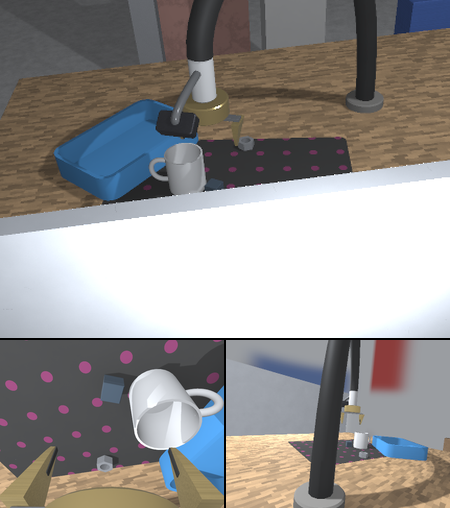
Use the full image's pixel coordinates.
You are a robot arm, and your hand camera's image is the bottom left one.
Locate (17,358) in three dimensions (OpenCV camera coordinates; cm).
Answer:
(-12.6, -8.7, 21.9)

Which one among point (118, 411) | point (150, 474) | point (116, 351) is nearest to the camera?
point (116, 351)

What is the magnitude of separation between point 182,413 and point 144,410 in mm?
82

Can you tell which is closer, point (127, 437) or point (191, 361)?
point (191, 361)

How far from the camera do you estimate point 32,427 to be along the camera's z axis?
0.29 meters

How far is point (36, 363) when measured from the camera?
223mm

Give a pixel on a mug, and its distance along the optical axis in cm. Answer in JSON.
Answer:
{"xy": [167, 415], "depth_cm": 25.2}

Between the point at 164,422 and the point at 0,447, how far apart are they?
31.5cm

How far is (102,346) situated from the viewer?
209 mm

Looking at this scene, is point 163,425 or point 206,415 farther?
point 163,425

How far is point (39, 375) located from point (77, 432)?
116 mm

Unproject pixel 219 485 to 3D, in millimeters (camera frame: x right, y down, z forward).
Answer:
(246, 142, 377)

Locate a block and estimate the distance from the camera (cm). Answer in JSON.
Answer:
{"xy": [112, 389], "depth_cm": 21.7}

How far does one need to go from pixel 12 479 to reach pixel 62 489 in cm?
12.2

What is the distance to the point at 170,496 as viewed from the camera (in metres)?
0.45

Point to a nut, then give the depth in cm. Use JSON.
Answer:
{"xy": [104, 461], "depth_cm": 33.0}

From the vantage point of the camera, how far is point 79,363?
0.22 metres

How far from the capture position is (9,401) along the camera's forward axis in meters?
0.26

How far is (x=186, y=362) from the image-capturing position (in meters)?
0.22

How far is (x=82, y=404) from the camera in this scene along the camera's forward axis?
0.26m
